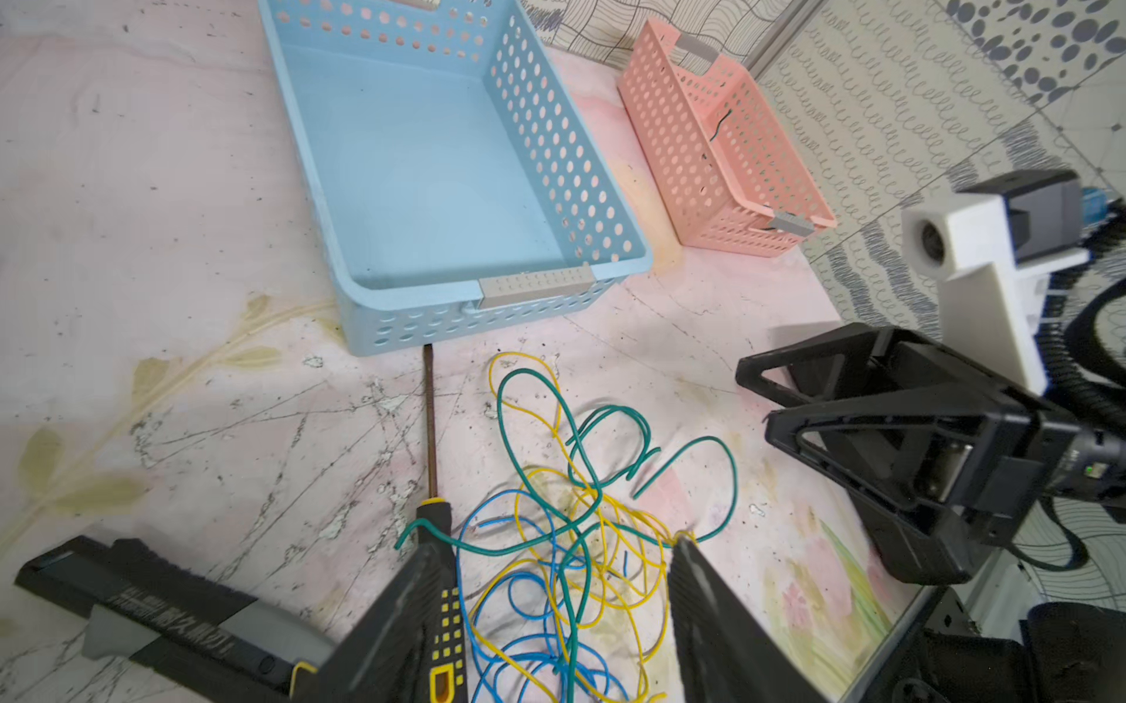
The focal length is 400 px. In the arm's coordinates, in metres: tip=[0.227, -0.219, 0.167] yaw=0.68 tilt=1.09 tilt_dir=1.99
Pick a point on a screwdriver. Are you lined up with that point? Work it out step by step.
Screwdriver: at (447, 655)
Spot straight below the gripper: (426, 589)
Gap right in the picture ≈ 0.009 m
Gap up in the picture ≈ -0.025 m
Picture right, in the arm's axes = (cos(yaw), sin(yaw)) = (cos(0.68), sin(0.68)) = (0.778, 0.629)
Picture up, in the arm's axes = (-sin(yaw), cos(yaw)) = (-0.629, 0.778)
Move = gap right · picture right + gap up · picture up = 0.009 · (0.778, 0.629) + (-0.025) · (-0.629, 0.778) = (0.023, -0.014) m
Target = tip + move = (0.227, -0.219) + (0.023, -0.014) = (0.250, -0.233) m
Distance to move = √(0.023² + (-0.014)²) = 0.027 m
Lined up (within 0.02 m)? 0.027 ≥ 0.02, so no
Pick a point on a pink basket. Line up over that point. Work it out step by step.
Pink basket: at (745, 203)
Spot straight below the gripper: (426, 589)
Gap right in the picture ≈ 0.245 m
Gap up in the picture ≈ 0.317 m
Picture right, in the arm's axes = (cos(yaw), sin(yaw)) = (cos(0.68), sin(0.68)) = (0.778, 0.629)
Picture up, in the arm's axes = (-sin(yaw), cos(yaw)) = (-0.629, 0.778)
Move = gap right · picture right + gap up · picture up = 0.245 · (0.778, 0.629) + 0.317 · (-0.629, 0.778) = (-0.009, 0.401) m
Target = tip + move = (0.227, -0.219) + (-0.009, 0.401) = (0.218, 0.182) m
Distance to move = √((-0.009)² + 0.401²) = 0.401 m
Lined up already (within 0.02 m)? 0.401 ≥ 0.02, so no
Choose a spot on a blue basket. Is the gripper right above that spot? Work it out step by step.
Blue basket: at (475, 218)
Spot straight below the gripper: (426, 589)
Gap right in the picture ≈ -0.005 m (measured parallel to the ground, though from here the point appears right of the landing spot)
Gap up in the picture ≈ 0.253 m
Picture right, in the arm's axes = (cos(yaw), sin(yaw)) = (cos(0.68), sin(0.68)) = (0.778, 0.629)
Picture up, in the arm's axes = (-sin(yaw), cos(yaw)) = (-0.629, 0.778)
Move = gap right · picture right + gap up · picture up = -0.005 · (0.778, 0.629) + 0.253 · (-0.629, 0.778) = (-0.163, 0.194) m
Target = tip + move = (0.227, -0.219) + (-0.163, 0.194) = (0.064, -0.025) m
Distance to move = √((-0.163)² + 0.194²) = 0.253 m
Lined up (within 0.02 m)? 0.253 ≥ 0.02, so no
